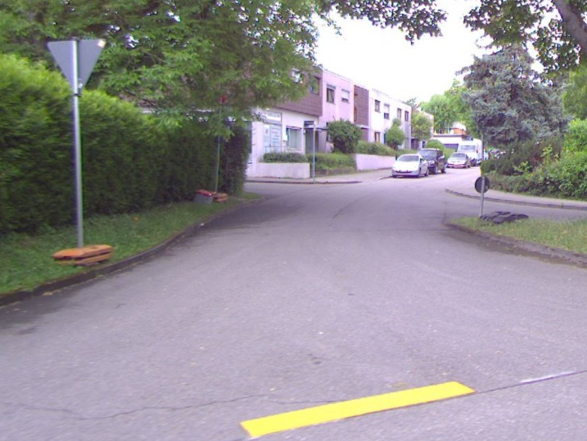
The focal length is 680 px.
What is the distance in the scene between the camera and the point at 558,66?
16.4m

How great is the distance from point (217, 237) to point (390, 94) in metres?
54.0

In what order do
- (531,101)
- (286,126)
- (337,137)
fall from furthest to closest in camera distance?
(337,137)
(286,126)
(531,101)

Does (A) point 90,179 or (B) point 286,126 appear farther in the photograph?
(B) point 286,126

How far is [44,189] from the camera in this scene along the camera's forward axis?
11.2m

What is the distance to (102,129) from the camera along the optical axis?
13149 millimetres

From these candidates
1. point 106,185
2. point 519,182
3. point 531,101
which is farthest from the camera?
point 531,101

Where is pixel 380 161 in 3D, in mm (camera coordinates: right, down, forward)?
(6699, -4336, 52072)

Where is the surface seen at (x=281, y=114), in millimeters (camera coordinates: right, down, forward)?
(-620, -6093, 41444)

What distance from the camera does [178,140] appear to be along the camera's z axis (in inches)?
720

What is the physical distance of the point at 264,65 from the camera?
1929 cm

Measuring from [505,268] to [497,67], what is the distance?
2047 cm

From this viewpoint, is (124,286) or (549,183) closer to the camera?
(124,286)

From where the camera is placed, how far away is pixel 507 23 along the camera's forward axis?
53.7 ft

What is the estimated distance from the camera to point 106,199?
14.2 metres

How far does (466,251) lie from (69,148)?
660cm

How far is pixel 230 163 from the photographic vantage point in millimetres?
24363

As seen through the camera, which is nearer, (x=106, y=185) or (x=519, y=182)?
(x=106, y=185)

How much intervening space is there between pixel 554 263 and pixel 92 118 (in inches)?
323

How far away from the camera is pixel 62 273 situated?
30.2 ft

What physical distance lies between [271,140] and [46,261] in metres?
29.3

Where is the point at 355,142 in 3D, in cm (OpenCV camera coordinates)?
(435, -519, 4743)

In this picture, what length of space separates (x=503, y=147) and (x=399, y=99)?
43712 millimetres
